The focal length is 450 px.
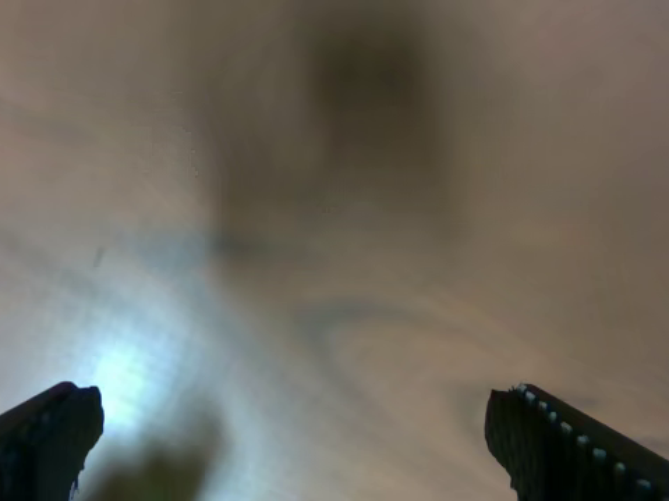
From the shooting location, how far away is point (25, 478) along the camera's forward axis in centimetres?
7.3

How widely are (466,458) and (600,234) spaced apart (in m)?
0.177

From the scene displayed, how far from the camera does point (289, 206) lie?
271 millimetres

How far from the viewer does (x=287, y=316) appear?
0.269 meters

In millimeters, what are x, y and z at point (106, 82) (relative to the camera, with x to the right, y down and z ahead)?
(-129, -95, 246)

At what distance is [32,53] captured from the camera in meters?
0.236

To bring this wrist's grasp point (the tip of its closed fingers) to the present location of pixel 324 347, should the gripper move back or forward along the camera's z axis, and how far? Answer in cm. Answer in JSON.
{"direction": "forward", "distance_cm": 18.0}

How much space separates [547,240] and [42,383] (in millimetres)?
323

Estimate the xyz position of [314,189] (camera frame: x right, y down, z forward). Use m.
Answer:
(-0.013, -0.037, 0.275)

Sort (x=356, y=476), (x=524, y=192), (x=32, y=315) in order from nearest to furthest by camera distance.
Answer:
(x=32, y=315) → (x=356, y=476) → (x=524, y=192)

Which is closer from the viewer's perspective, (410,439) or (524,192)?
(410,439)

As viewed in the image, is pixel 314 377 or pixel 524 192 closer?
pixel 314 377

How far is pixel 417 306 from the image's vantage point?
29.0cm

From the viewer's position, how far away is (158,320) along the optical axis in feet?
0.822

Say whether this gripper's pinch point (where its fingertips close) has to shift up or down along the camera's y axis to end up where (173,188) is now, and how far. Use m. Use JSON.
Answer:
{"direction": "up", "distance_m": 0.070}

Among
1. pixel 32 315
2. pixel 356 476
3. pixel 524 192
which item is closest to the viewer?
pixel 32 315

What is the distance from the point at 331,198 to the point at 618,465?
8.79 inches

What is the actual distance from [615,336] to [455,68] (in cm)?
21.3

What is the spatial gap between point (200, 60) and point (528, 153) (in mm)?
220

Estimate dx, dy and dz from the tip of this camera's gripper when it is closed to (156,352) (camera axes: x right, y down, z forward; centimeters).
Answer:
(-9.3, 2.5, 15.5)

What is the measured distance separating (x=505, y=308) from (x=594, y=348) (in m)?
0.074

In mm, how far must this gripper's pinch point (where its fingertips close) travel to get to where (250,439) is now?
189

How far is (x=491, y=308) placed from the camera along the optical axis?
30.3cm

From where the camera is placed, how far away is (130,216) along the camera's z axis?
24.8 cm

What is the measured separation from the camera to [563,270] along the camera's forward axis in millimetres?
318

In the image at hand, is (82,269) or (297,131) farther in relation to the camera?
(297,131)

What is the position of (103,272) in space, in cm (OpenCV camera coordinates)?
(-12.9, 1.2, 24.3)
